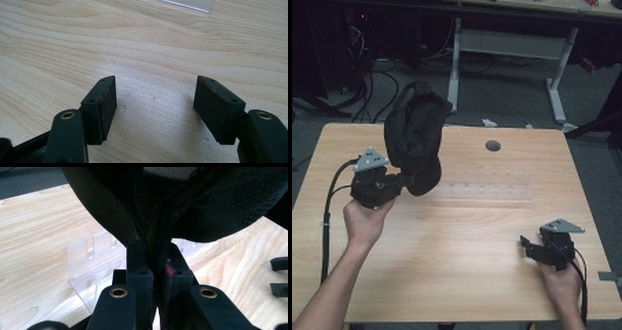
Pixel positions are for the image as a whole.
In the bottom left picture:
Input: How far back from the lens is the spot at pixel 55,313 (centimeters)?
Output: It's about 26.2 centimeters away.
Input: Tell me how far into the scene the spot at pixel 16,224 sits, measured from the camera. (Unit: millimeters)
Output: The camera is 348 millimeters from the spot at pixel 16,224.
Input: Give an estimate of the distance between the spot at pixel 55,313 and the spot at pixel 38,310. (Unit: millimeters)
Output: Looks like 22 millimeters.
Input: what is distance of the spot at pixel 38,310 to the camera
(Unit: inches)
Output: Looks like 10.3 inches.
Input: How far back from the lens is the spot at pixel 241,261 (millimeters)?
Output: I'd estimate 404 millimeters.
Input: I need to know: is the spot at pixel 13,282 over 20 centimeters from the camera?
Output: yes
